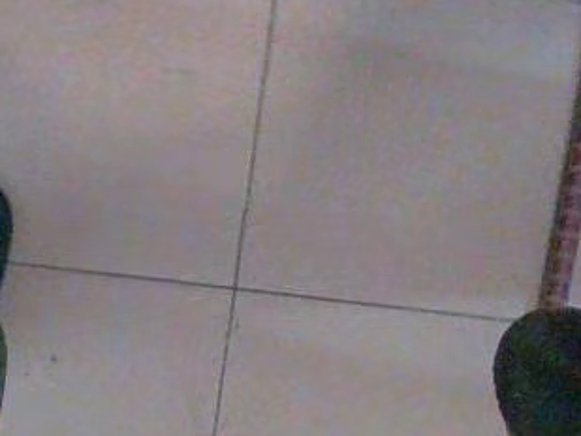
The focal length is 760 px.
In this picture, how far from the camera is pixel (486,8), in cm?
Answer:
Roughly 71.3 centimeters from the viewpoint.
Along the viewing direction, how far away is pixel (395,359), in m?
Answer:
Pixel (395,359) sits about 0.712 meters away.
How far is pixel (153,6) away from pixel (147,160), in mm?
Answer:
Somewhere around 124 millimeters.
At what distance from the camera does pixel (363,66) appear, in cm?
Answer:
68.2 centimeters from the camera.
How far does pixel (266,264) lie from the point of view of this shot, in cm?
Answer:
Estimated at 66.9 centimeters.
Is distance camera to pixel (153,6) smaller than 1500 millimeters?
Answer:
yes
